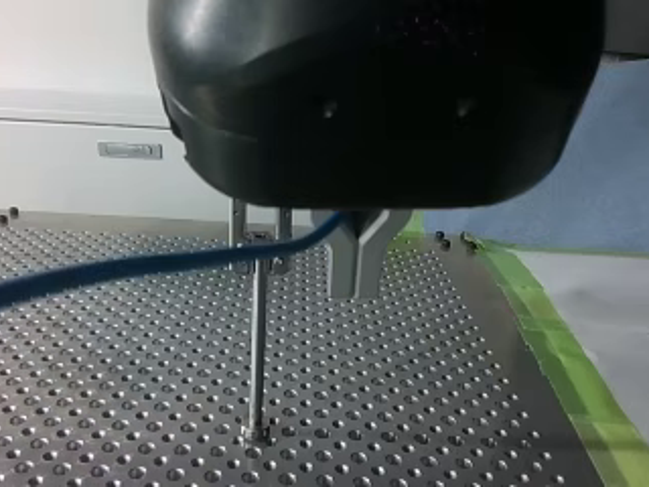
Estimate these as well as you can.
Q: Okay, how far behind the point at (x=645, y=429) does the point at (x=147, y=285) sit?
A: Around 0.148 meters.
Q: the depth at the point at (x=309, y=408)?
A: Around 0.389 meters.
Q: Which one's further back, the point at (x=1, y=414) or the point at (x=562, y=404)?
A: The point at (x=562, y=404).
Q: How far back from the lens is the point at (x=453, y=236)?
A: Around 0.743 meters.
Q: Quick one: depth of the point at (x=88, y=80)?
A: Around 1.333 meters.
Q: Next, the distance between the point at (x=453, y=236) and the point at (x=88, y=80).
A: Around 0.953 meters.
